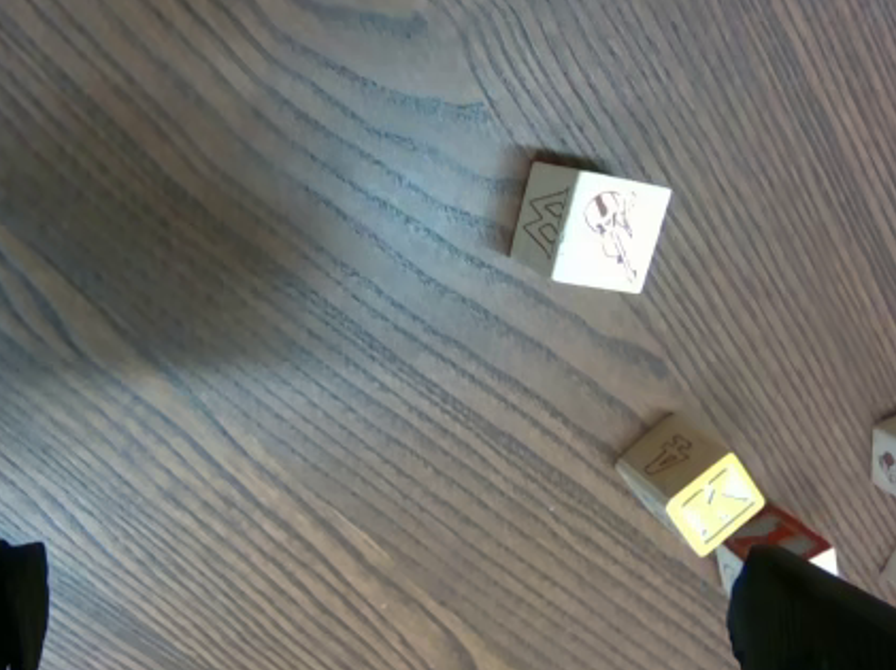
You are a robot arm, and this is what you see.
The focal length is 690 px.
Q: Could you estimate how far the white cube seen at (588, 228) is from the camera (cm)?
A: 18.7 centimeters
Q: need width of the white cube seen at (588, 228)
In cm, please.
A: 3.8 centimeters
